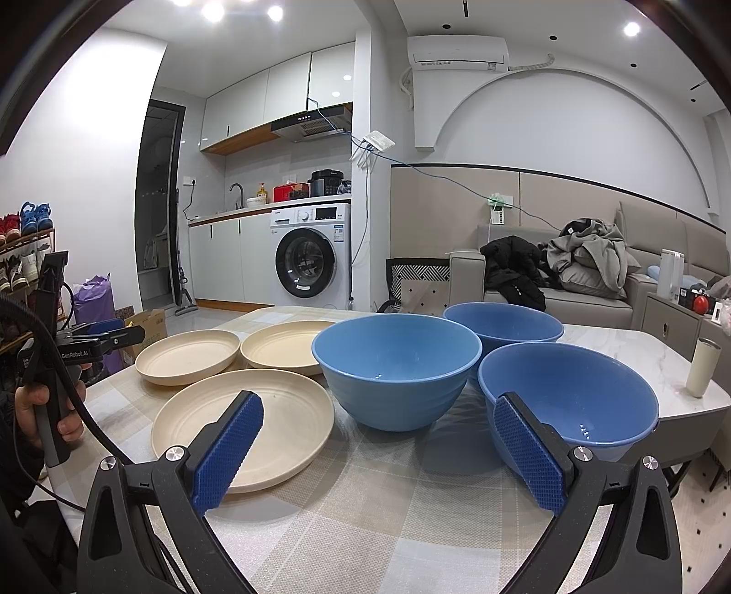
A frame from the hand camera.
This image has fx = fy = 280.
1. Looking at this photo, what's the depth of pixel column 558, row 246?
About 181 cm
2. Looking at this photo, what's the depth of pixel column 369, row 500?
About 19 cm
3. Looking at this photo, what's the depth of pixel column 191, row 149?
About 244 cm
4. Looking at this photo, what's the depth of pixel column 301, row 463?
About 20 cm
5. Looking at this photo, what's the depth of pixel column 453, row 138?
About 222 cm
6. Looking at this photo, what's the depth of pixel column 149, row 390?
About 30 cm
